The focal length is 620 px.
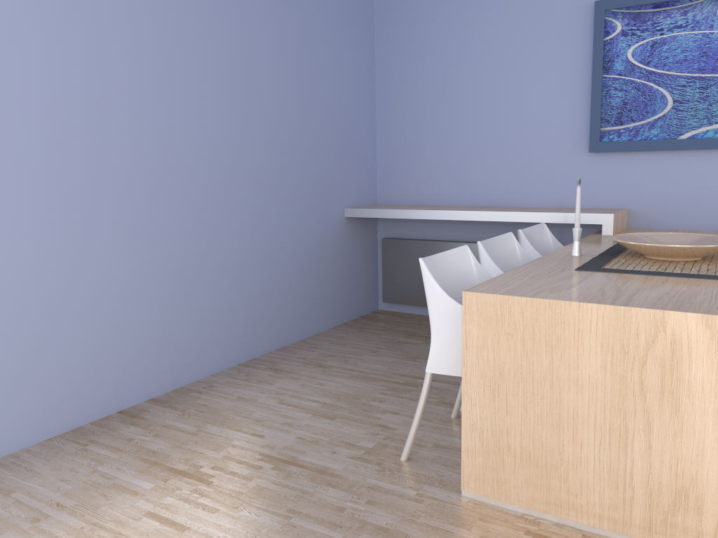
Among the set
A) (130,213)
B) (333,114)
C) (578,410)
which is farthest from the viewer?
(333,114)

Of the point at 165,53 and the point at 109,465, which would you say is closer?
the point at 109,465

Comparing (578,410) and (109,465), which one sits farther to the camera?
(109,465)

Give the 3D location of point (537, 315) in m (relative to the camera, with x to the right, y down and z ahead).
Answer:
(0.55, 0.14, 1.91)

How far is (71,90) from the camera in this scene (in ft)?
8.69

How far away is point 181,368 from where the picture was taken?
328 centimetres

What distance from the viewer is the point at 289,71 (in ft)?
12.7

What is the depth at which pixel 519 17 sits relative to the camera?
4077 millimetres

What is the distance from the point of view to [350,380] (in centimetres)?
334

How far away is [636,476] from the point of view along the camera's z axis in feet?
5.96

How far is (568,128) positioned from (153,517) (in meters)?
3.31

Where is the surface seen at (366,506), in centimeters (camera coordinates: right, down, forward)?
(2, 80, 209)

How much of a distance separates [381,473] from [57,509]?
1124 mm

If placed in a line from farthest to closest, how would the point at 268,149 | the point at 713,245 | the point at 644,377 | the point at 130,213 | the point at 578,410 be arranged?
the point at 268,149, the point at 130,213, the point at 713,245, the point at 578,410, the point at 644,377

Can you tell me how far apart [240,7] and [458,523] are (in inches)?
113

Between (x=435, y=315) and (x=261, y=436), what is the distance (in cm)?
96

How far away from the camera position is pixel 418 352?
12.5 ft

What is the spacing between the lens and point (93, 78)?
8.96 ft

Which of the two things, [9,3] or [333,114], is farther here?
[333,114]

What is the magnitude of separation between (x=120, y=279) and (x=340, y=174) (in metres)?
1.92

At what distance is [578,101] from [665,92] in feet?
1.68

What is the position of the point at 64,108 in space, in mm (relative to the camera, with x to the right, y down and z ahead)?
(-1243, -677, 2627)

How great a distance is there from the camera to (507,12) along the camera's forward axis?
4.12 m
